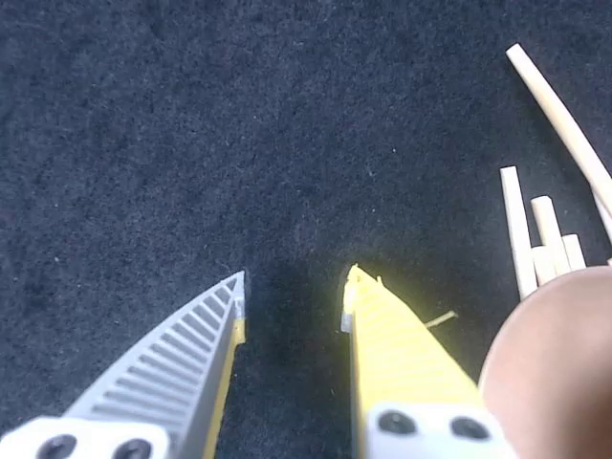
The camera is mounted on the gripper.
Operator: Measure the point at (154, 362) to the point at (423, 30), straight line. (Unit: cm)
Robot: 12.8 centimeters
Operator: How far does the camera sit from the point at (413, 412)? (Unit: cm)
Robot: 7.7 centimeters
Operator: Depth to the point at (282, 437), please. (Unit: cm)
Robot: 14.6 centimeters
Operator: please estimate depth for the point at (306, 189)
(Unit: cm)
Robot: 14.2 centimeters
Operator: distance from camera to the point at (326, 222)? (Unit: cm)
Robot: 14.3 centimeters
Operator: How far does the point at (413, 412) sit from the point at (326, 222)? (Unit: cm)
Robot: 7.6 centimeters
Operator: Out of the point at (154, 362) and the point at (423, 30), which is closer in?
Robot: the point at (154, 362)
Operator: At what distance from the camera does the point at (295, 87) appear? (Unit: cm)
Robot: 14.1 centimeters
